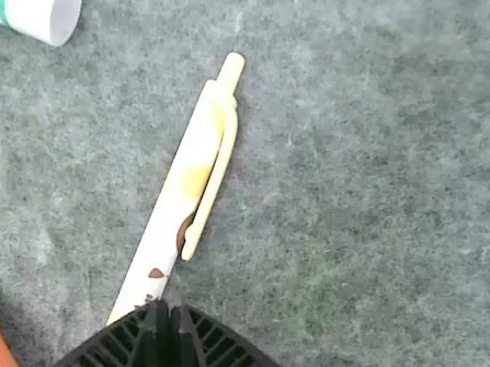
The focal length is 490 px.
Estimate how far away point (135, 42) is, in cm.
15.4
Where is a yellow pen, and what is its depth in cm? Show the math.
Location: (187, 208)
Endpoints: (164, 185), (213, 205)
Apparent size = sqrt((213 - 164)^2 + (205 - 185)^2) = 53 px
True size ≈ 1.5 cm
Depth = focal length * true size / apparent size = 490 * 1.5 / 53 = 13.9 cm
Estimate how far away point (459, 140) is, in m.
0.149
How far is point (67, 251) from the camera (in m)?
0.144
